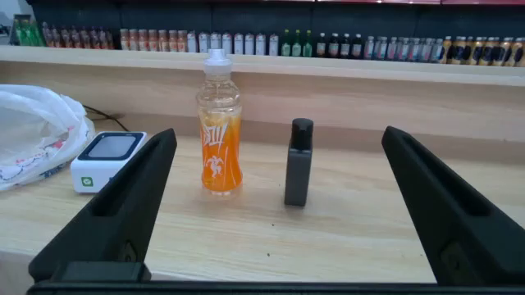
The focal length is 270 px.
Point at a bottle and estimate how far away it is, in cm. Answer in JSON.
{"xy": [217, 95], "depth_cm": 36.2}
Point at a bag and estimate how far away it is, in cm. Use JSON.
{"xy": [47, 129], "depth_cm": 64.1}
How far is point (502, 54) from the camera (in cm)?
173.9
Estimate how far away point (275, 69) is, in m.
0.59
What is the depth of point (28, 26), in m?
2.05
